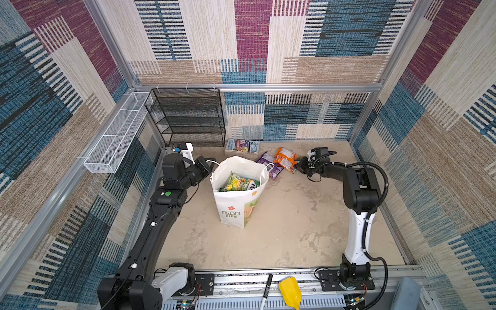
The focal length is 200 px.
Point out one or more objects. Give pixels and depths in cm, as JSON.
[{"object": "green Fox's Spring Tea bag", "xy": [235, 183], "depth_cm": 84.3}, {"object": "white paper bag with illustration", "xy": [239, 184], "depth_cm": 84.7}, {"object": "white wire mesh basket", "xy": [128, 117], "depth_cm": 86.1}, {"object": "yellow plastic scoop", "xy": [290, 289], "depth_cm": 73.3}, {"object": "paperback book", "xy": [245, 146], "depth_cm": 119.6}, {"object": "black wire shelf rack", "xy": [176, 109], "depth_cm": 107.2}]
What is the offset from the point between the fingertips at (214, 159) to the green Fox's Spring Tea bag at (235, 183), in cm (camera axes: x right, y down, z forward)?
7.4, 10.2, 8.3
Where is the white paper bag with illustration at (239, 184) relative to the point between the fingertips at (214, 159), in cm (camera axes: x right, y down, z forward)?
9.2, 10.9, 8.6
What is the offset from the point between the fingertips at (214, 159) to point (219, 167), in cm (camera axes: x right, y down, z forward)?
1.5, 3.2, 2.6
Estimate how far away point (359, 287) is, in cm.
73.6
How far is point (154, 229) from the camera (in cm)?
46.8
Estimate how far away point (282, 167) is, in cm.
109.0
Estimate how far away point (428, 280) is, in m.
0.76
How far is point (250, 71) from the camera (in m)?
0.93
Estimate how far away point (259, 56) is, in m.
0.88
